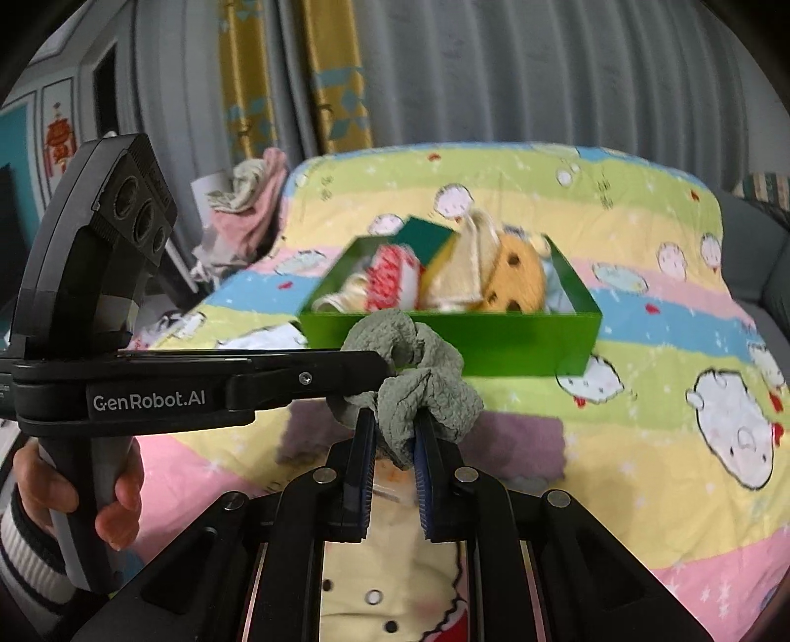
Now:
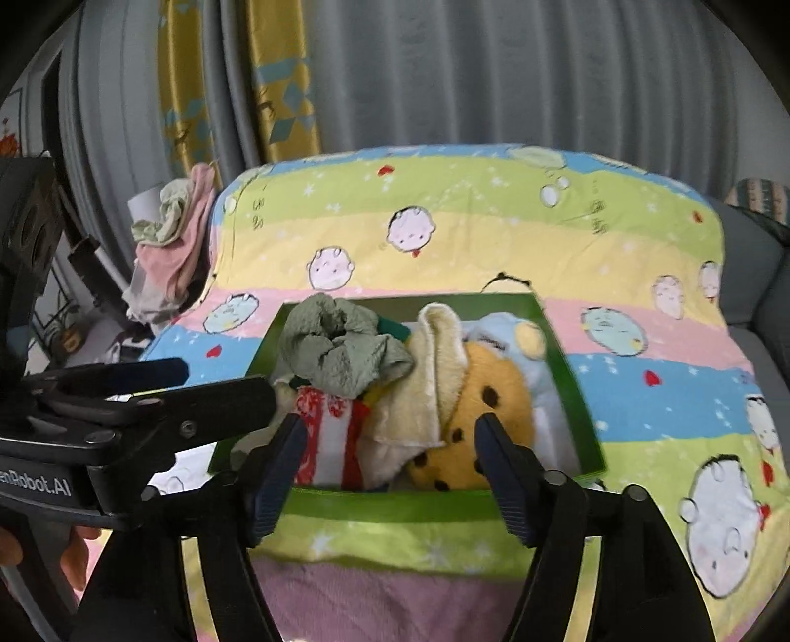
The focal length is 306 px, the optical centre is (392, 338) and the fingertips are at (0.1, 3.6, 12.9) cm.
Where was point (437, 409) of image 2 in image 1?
[478, 272]
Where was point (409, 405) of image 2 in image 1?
[459, 268]
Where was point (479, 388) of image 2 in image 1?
[507, 259]
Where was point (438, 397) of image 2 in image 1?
[479, 264]
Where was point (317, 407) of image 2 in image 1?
[397, 258]
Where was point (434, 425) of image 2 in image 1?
[476, 282]
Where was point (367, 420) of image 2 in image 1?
[428, 285]
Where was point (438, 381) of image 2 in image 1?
[479, 254]
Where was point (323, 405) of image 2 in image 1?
[401, 255]
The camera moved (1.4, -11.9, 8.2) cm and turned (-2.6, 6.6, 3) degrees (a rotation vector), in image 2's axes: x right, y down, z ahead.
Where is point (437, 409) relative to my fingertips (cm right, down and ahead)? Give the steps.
In image 1: (478, 272)
Lens distortion: small
With the camera's turn undone = (478, 272) rotated by (2.6, -6.6, -3) degrees = (438, 256)
Shift in y = 256 - 409 = -153 px
Pixels from centre = 256 - 338 = -82 px
Depth = (focal length * move down - pixels from centre * move ahead) / shift = (306 * (-11.9) - (-82) * 8.2) / (-153) = (-3641.4 - (-672.4)) / (-153) = -2969 / (-153) = 19.4 cm
Right of the camera: about 3.0 cm
Down from the camera: about 4.7 cm
From the fingertips = (right, down, depth) - fingertips = (3.0, 4.7, 19.4) - (0.1, 3.6, 12.9) = (2.9, 1.1, 6.5) cm
Would closing now pinch that exact spot? no
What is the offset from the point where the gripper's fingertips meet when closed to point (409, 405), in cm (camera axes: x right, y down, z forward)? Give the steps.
In image 1: (459, 268)
Lens distortion: small
With the camera's turn undone = (459, 268) rotated by (2.6, -6.6, -3) degrees = (419, 252)
Shift in y = 252 - 405 = -153 px
Pixels from centre = 252 - 338 = -86 px
Depth = (focal length * move down - pixels from centre * move ahead) / shift = (306 * (-11.9) - (-86) * 8.2) / (-153) = (-3641.4 - (-705.2)) / (-153) = -2936.2 / (-153) = 19.2 cm
Right of the camera = (x - centre x) * depth / focal length = (409 - 392) * 19.2 / 306 = 1.1 cm
Down from the camera = (y - centre y) * depth / focal length = (405 - 338) * 19.2 / 306 = 4.2 cm
From the fingertips = (right, down, depth) - fingertips = (1.1, 4.2, 19.2) - (0.1, 3.6, 12.9) = (1.0, 0.6, 6.3) cm
Would closing now pinch that exact spot? no
